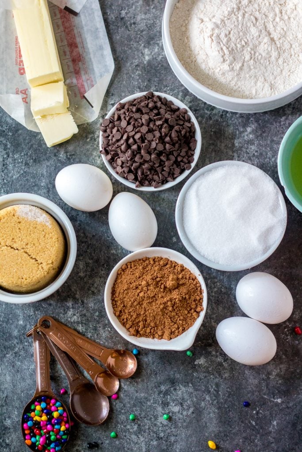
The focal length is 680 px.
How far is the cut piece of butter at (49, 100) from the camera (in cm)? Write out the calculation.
Opposite edges: (30, 104), (68, 97)
Physical size across the line of sight: about 3.8 cm
Size in the image = sqrt((68 - 30)^2 + (104 - 97)^2) = 39 px
Distance = focal length * physical size / size in the image = 680 * 3.8 / 39 = 66.3 cm
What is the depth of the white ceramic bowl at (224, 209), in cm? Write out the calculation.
Opposite edges: (174, 215), (287, 215)
Physical size across the line of sight: about 10.9 cm
Size in the image = 287 - 174 = 113 px
Distance = focal length * physical size / size in the image = 680 * 10.9 / 113 = 65.6 cm
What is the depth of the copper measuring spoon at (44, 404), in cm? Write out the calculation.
Opposite edges: (35, 330), (34, 451)
Physical size across the line of sight: about 12.1 cm
Size in the image = sqrt((35 - 34)^2 + (451 - 330)^2) = 121 px
Distance = focal length * physical size / size in the image = 680 * 12.1 / 121 = 68.0 cm
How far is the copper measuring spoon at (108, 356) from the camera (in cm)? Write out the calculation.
Opposite edges: (58, 325), (137, 364)
Physical size across the line of sight: about 8.8 cm
Size in the image = sqrt((137 - 58)^2 + (364 - 325)^2) = 88 px
Distance = focal length * physical size / size in the image = 680 * 8.8 / 88 = 68.0 cm
